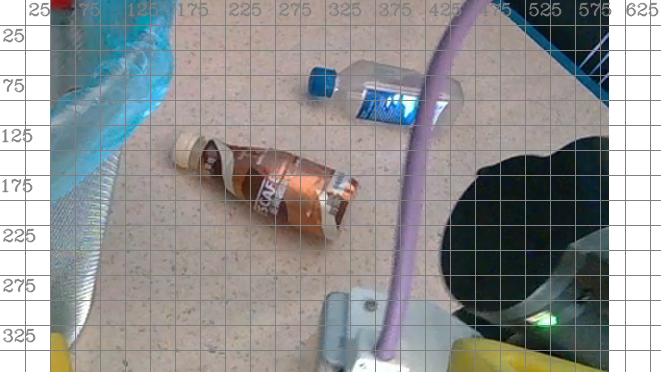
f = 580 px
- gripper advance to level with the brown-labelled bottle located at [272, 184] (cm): 35.4
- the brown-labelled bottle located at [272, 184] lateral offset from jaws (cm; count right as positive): 1.1
